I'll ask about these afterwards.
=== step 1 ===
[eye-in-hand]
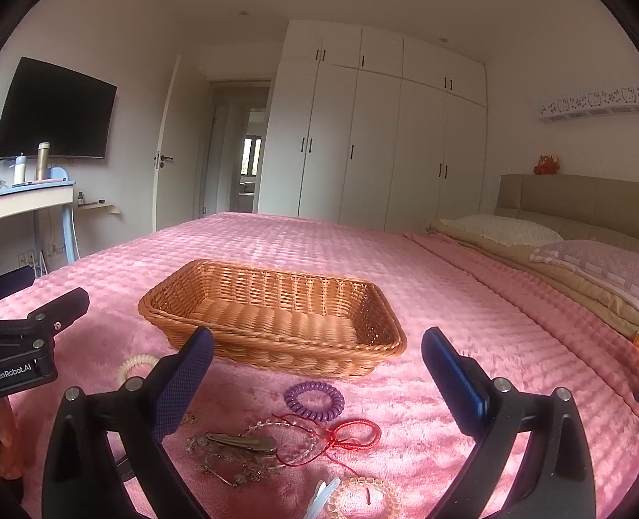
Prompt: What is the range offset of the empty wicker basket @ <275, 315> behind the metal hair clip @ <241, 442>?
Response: around 211 millimeters

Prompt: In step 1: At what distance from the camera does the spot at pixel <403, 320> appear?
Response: around 416 millimeters

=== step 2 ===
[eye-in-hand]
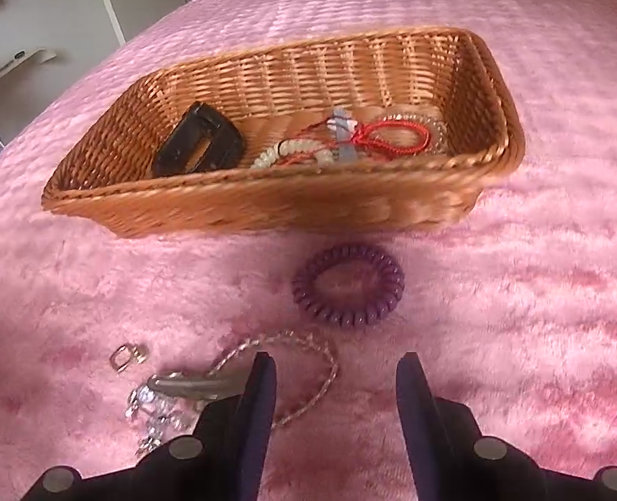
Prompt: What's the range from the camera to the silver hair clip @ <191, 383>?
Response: around 187 millimeters

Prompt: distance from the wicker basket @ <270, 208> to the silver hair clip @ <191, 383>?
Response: around 99 millimeters

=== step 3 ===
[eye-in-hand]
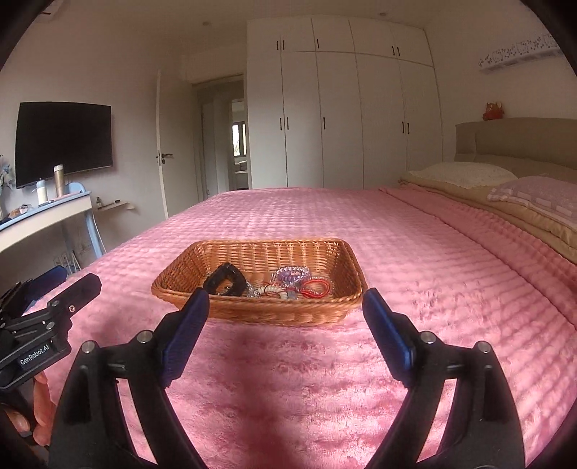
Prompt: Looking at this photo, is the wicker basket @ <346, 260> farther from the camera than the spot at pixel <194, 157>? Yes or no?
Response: no

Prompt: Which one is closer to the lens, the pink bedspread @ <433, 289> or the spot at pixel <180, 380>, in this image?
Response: the spot at pixel <180, 380>

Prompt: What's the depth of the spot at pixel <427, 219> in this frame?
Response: around 723 millimeters

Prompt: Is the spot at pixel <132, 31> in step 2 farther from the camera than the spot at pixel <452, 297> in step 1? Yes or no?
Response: yes

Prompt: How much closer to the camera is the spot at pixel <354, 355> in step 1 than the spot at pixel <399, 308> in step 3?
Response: 75 millimeters

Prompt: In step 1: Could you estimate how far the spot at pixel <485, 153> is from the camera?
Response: around 2012 millimeters

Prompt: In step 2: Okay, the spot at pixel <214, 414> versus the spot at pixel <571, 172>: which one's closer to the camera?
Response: the spot at pixel <214, 414>

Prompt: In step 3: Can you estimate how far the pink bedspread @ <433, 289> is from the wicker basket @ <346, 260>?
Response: around 179 millimeters

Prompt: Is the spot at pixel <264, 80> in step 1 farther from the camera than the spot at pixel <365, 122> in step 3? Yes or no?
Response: yes

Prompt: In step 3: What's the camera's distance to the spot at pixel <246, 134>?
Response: around 2075 millimeters

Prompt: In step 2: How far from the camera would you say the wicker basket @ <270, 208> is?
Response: around 229 millimeters

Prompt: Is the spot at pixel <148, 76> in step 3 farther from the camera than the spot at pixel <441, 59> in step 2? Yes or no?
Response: yes

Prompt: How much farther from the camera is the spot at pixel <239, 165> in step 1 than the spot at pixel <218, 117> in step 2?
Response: 3766 millimeters

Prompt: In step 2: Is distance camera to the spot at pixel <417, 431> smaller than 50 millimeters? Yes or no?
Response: no

